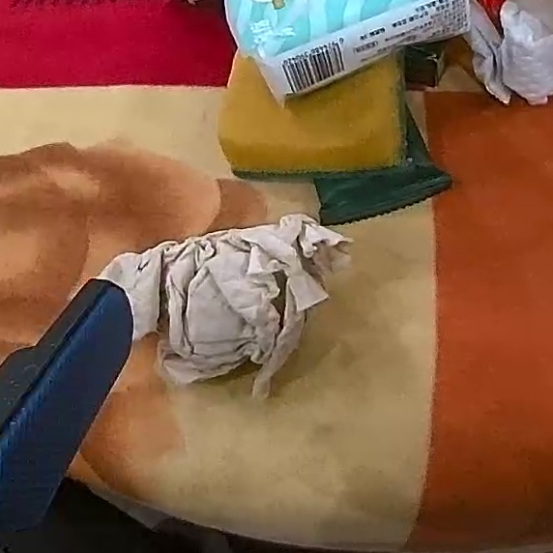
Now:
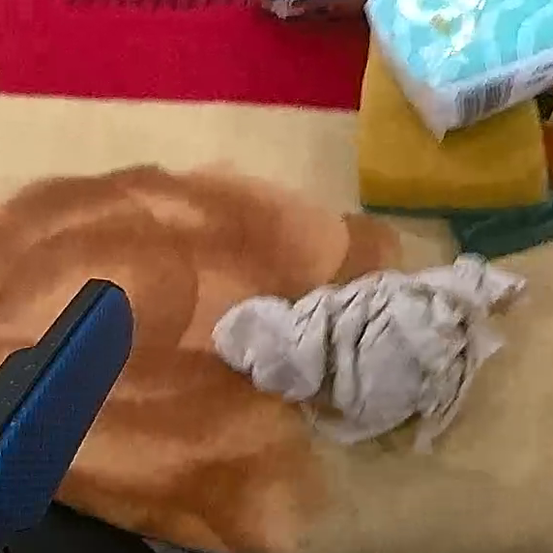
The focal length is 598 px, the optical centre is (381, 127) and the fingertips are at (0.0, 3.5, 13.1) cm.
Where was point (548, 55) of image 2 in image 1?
[375, 22]
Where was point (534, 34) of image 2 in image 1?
[362, 2]
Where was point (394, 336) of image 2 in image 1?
[211, 285]
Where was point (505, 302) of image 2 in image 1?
[325, 256]
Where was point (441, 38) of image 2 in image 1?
[275, 12]
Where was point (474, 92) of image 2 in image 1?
[300, 61]
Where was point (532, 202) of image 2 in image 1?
[380, 165]
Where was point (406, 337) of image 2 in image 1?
[220, 286]
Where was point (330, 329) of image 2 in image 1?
[162, 278]
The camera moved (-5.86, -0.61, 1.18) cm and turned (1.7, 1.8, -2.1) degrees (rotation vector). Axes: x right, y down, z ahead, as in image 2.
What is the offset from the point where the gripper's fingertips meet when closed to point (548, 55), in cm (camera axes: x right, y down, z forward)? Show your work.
Match in image 1: (375, 22)
Lens distortion: small
With the camera's turn undone = (375, 22) rotated by (-1.7, -1.8, 2.1) degrees = (360, 40)
Disparity in x = 360 - 548 = -188 px
Pixels from centre = 360 - 381 = -21 px
Depth = (focal length * move right - pixels from centre * move ahead) / disparity = (598 * (-5.86) - (-21) * 1.18) / (-188) = (-3504.28 - (-24.78)) / (-188) = -3479.5 / (-188) = 18.5 cm
Right of the camera ≈ 5.4 cm
Down from the camera ≈ -2.3 cm
Offset = (right, down, depth) - fingertips = (5.4, -2.3, 18.5) - (0.0, 3.5, 13.1) = (5.4, -5.8, 5.4) cm
Between the fingers? no
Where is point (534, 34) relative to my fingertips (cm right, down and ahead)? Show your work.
Match in image 1: (362, 2)
Lens distortion: small
With the camera's turn undone = (362, 2) rotated by (-1.7, -1.8, 2.1) degrees = (348, 19)
Disparity in x = 348 - 534 = -186 px
Pixels from centre = 348 - 381 = -33 px
Depth = (focal length * move right - pixels from centre * move ahead) / disparity = (598 * (-5.86) - (-33) * 1.18) / (-186) = (-3504.28 - (-38.94)) / (-186) = -3465.34 / (-186) = 18.6 cm
Right of the camera ≈ 4.9 cm
Down from the camera ≈ -3.0 cm
Offset = (right, down, depth) - fingertips = (4.9, -3.0, 18.6) - (0.0, 3.5, 13.1) = (4.9, -6.5, 5.5) cm
Between the fingers? no
